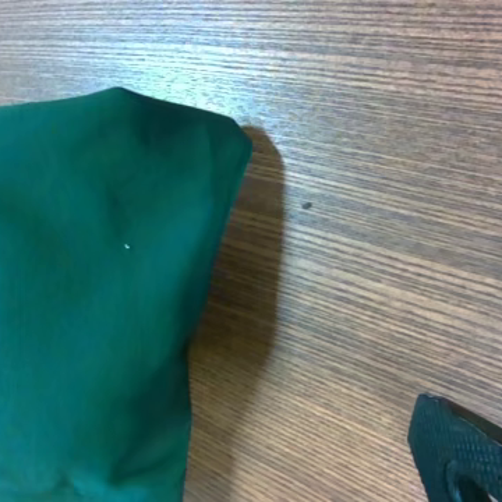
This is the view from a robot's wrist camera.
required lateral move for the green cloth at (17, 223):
Left
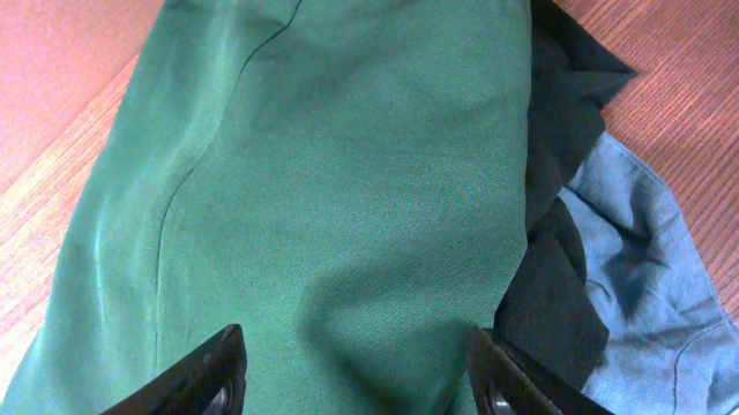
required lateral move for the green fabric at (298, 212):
Left
